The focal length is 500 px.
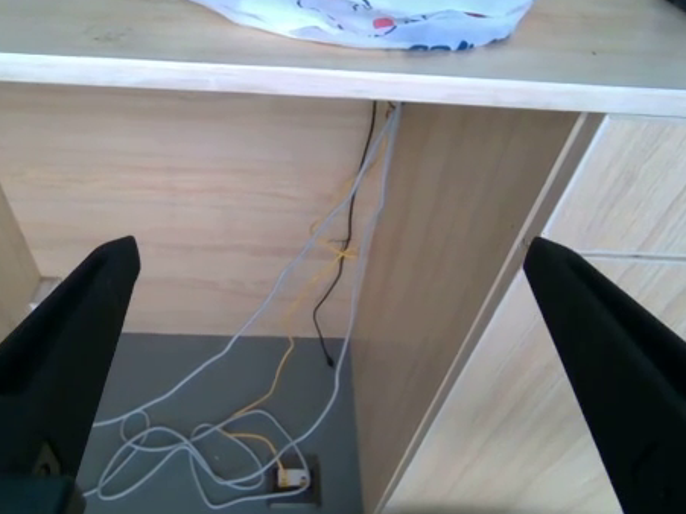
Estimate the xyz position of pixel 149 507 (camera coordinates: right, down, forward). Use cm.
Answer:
(-39.4, 51.2, 100.6)

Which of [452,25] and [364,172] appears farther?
[364,172]

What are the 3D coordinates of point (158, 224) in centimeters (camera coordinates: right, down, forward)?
(-37.3, -6.6, 101.9)

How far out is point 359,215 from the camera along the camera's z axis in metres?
1.018

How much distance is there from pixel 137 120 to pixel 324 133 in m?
0.323

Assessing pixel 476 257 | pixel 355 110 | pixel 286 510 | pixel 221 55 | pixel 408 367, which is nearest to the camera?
pixel 221 55

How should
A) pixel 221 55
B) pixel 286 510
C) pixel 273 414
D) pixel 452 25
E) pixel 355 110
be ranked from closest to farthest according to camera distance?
pixel 221 55
pixel 452 25
pixel 355 110
pixel 286 510
pixel 273 414

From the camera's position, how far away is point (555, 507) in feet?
2.955

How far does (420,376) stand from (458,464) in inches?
6.39

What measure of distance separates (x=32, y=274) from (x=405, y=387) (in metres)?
0.823

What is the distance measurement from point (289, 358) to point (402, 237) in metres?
0.546

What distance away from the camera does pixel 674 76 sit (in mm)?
360

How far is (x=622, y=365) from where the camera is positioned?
0.096 m

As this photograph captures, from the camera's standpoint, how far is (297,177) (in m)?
0.958

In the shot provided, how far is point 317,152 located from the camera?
3.035 feet

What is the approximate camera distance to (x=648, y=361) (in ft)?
0.307

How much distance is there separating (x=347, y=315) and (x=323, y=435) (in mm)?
282

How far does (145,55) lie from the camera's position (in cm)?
30.0

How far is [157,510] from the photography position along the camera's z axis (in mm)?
1007

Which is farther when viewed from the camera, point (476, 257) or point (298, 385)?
point (298, 385)

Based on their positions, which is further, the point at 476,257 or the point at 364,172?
the point at 364,172

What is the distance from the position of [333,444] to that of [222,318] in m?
0.396

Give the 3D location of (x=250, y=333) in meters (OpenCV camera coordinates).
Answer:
(-0.233, 0.194, 1.273)
